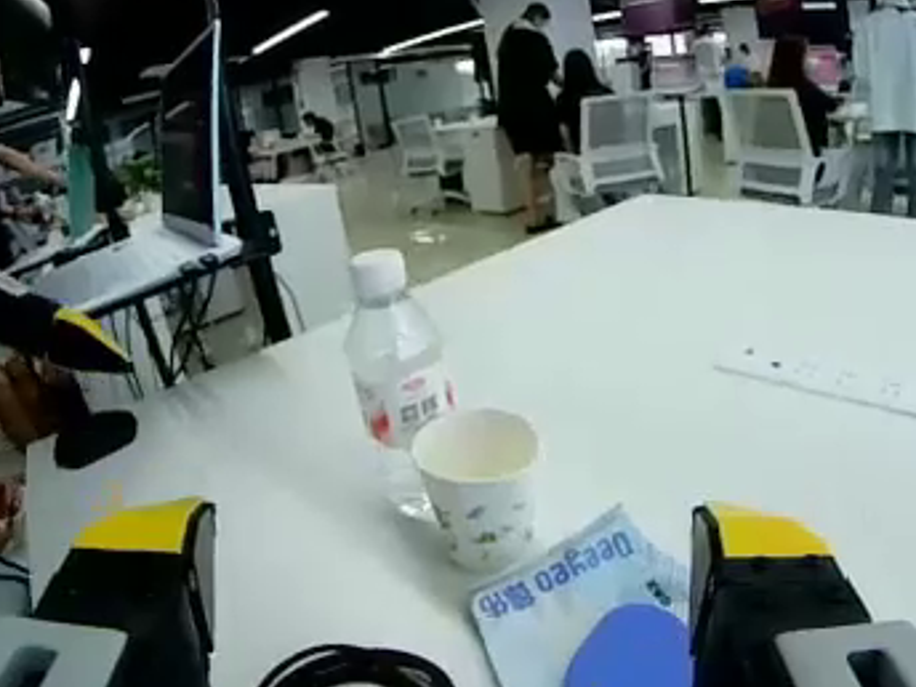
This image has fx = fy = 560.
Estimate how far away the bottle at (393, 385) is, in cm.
33.6
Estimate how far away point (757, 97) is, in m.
2.246
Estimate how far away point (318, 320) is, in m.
2.191
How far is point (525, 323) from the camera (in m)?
0.629
